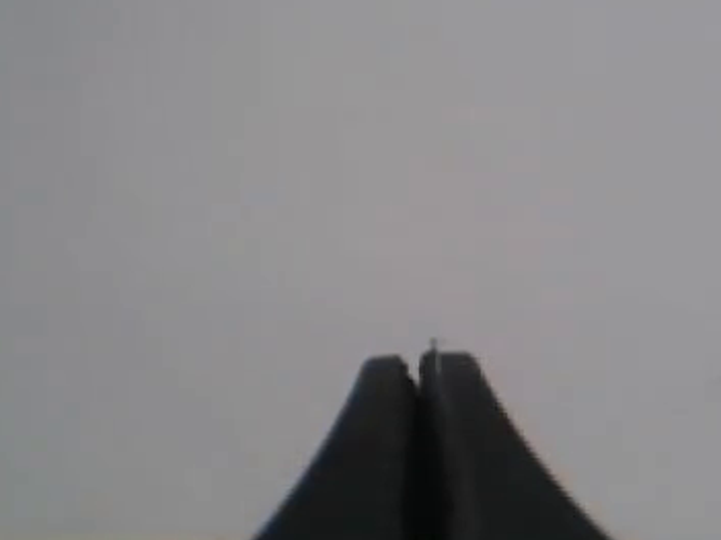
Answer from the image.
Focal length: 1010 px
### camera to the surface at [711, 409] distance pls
616 millimeters from the camera.

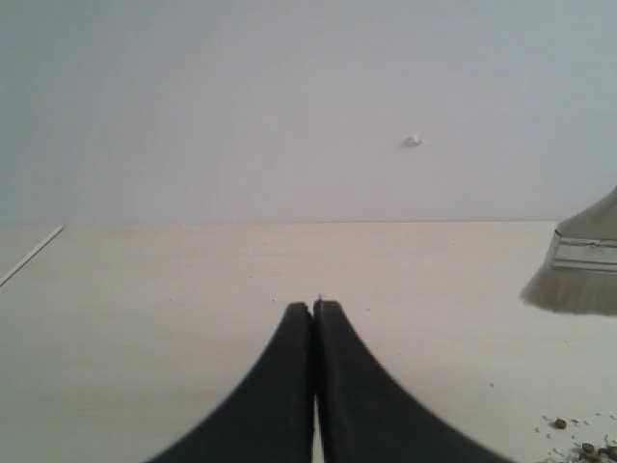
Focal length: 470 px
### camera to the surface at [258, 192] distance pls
691 millimeters from the camera.

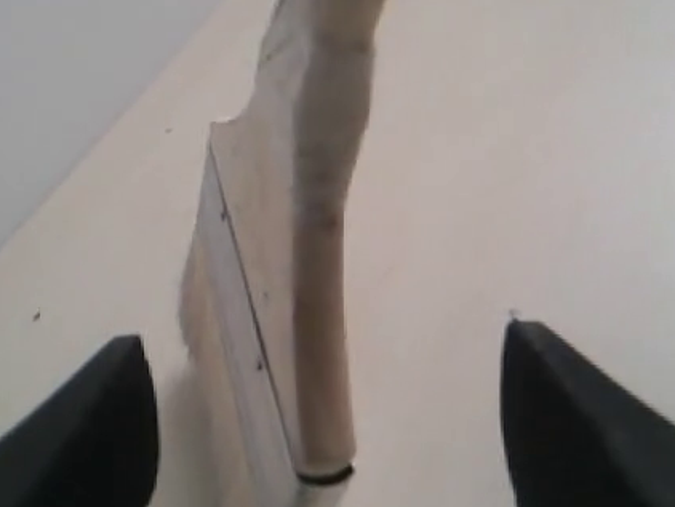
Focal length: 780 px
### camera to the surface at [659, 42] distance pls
260 millimeters from the camera.

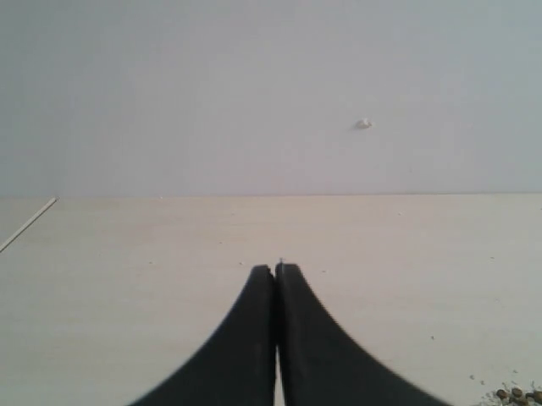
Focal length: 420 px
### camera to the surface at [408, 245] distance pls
558 millimeters from the camera.

